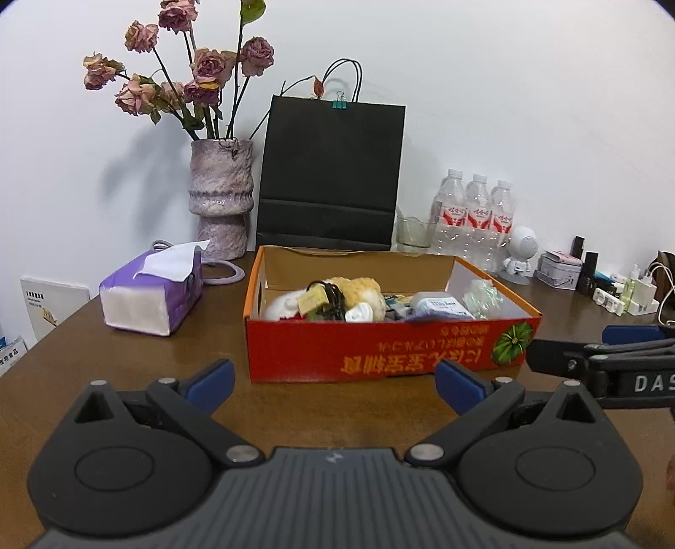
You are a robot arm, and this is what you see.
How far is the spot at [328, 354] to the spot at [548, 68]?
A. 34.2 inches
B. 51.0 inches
A
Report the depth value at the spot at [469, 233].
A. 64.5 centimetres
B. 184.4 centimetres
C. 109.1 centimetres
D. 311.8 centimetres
A
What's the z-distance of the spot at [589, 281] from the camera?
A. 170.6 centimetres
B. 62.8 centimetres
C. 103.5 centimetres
B
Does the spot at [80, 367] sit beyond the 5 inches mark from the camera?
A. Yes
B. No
A
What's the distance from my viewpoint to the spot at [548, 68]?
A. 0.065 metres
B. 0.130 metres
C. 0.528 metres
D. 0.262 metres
C
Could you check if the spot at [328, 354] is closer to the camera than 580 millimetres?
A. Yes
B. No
A
